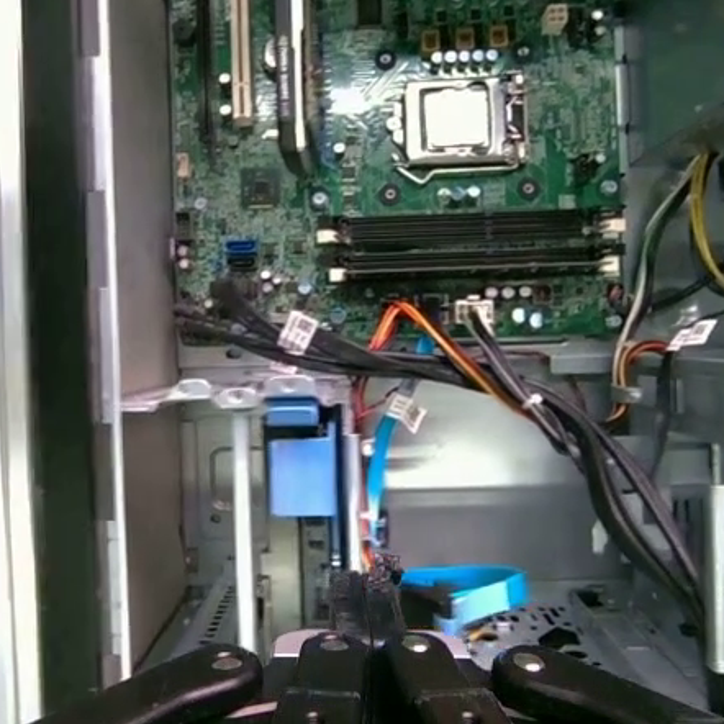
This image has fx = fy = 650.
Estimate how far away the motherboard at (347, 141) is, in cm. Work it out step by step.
True size ≈ 24.3 cm
Edges: (174, 141), (618, 141)
Size in pixels = 618 − 174 = 444 px
Depth = focal length × true size / size in pixels = 650 × 24.3 / 444 = 35.6 cm
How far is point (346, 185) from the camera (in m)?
0.356
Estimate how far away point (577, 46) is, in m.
0.348
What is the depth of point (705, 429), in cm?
27.0
